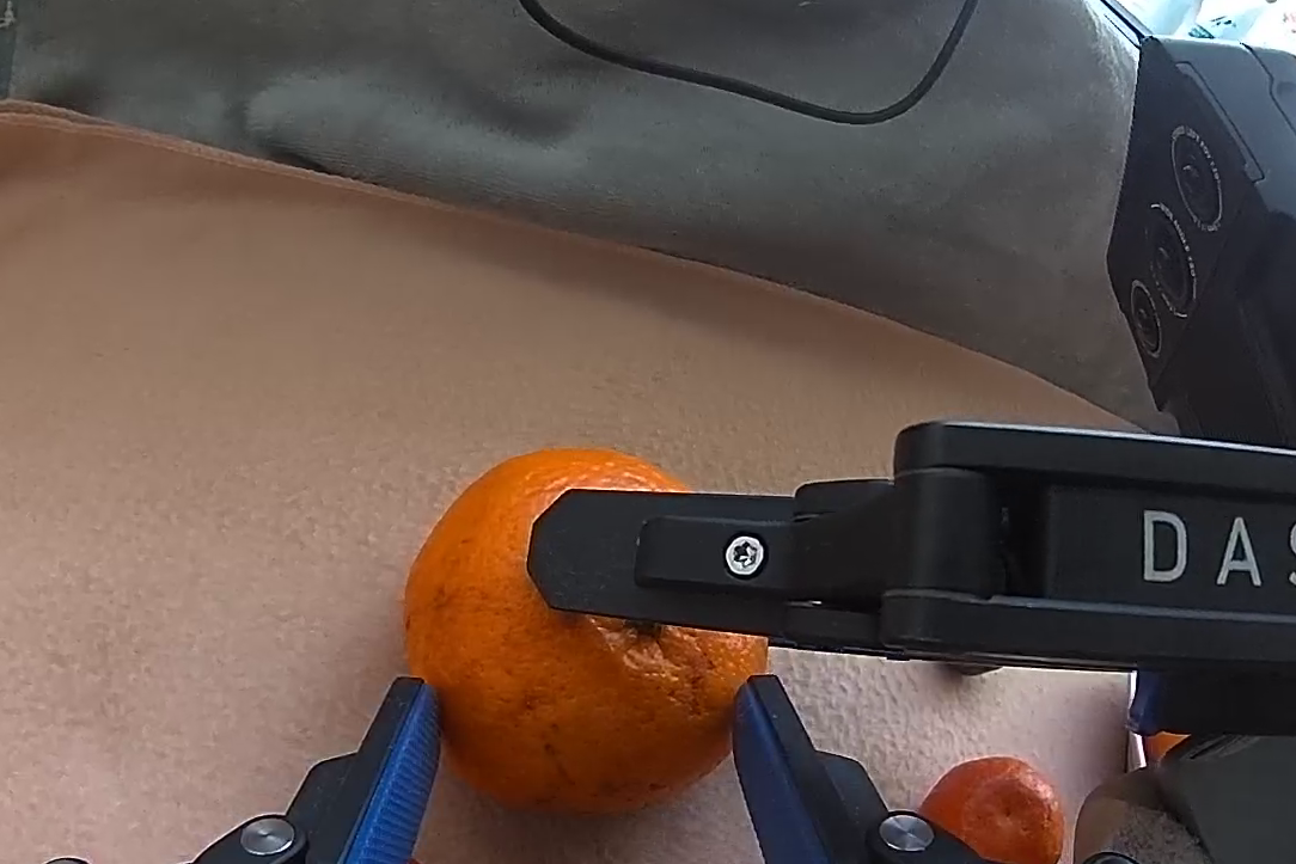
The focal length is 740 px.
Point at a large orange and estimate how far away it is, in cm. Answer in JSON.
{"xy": [567, 703], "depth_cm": 11.5}
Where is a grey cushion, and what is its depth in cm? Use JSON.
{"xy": [483, 10], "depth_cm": 19.3}
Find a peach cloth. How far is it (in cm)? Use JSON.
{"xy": [65, 476], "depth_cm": 14.4}
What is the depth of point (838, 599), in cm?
8.2
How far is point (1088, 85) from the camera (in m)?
0.20
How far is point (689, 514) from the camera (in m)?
0.10
